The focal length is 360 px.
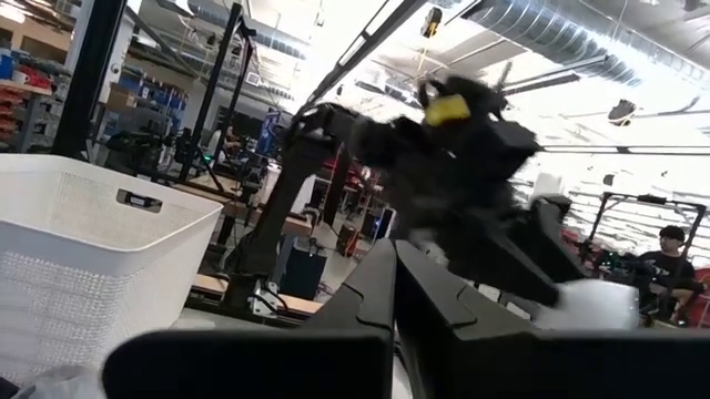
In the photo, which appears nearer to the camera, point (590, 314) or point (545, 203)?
point (590, 314)

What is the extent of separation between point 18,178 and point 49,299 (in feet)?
1.069

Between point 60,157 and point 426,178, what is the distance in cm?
63.8

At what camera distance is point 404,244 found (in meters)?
0.103

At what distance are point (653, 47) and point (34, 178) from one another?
390.0 centimetres

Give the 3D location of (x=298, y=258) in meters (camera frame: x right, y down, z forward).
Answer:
(-0.408, 0.461, 2.692)

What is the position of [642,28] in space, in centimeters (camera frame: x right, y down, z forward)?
(229.0, -133.7, 282.2)

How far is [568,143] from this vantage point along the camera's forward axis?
4.821 meters

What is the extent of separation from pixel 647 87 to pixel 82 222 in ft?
13.138

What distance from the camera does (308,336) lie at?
0.113ft

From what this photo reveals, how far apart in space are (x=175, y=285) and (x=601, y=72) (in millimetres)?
3616

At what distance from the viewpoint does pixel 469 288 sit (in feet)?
0.240

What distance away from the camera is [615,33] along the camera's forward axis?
107.75 inches

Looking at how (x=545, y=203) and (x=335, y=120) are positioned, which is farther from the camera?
(x=335, y=120)

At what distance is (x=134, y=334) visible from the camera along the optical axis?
0.421 metres

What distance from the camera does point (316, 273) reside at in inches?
107.67

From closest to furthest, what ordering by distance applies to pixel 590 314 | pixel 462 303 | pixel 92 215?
pixel 462 303, pixel 590 314, pixel 92 215

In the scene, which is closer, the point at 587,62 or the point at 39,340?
the point at 39,340

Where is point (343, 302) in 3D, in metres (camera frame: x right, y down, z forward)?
(-0.002, 0.020, 0.067)

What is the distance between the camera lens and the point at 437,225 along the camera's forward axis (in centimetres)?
27.2

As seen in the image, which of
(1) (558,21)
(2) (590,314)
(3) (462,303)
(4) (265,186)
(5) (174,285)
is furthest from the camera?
(1) (558,21)

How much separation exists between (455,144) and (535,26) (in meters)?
2.899

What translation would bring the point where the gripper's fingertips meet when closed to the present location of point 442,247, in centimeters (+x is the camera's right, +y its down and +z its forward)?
(5.7, 2.0, 16.4)

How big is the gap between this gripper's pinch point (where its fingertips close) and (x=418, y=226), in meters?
0.170

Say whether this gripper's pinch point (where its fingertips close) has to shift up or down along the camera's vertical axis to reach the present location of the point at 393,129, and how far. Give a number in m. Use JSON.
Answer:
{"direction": "up", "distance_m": 0.093}

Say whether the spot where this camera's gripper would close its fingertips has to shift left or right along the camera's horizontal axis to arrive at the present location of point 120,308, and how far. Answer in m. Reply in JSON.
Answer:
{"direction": "left", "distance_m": 0.237}

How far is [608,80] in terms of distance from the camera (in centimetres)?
307.6
